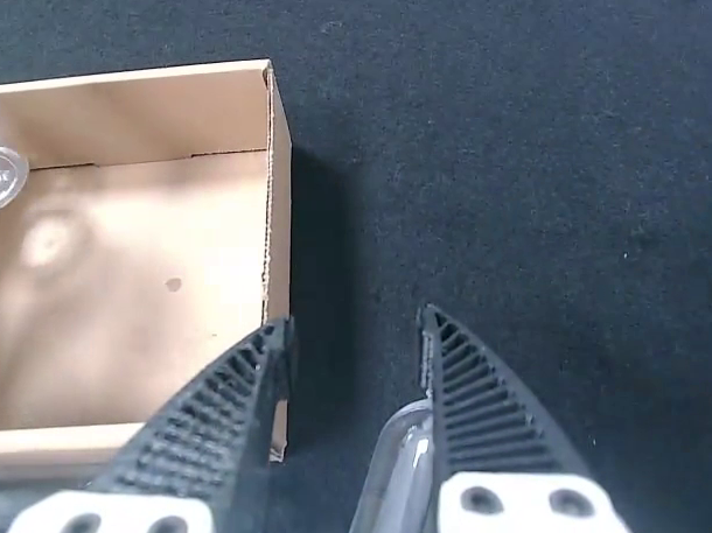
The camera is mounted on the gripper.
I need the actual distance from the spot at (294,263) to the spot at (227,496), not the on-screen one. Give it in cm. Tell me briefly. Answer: Looks like 15.3 centimetres.
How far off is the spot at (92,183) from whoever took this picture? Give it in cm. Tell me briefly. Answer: 26.0 centimetres or so.
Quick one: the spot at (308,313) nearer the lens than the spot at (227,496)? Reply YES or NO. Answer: NO
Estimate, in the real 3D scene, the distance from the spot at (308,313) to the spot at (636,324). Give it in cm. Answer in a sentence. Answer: It's about 12.6 centimetres.
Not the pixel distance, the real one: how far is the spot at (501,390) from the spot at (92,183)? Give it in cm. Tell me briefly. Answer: 23.2 centimetres
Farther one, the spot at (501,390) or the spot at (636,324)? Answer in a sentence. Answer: My answer is the spot at (636,324).
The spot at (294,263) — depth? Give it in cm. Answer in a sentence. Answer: The camera is 22.9 centimetres from the spot at (294,263).
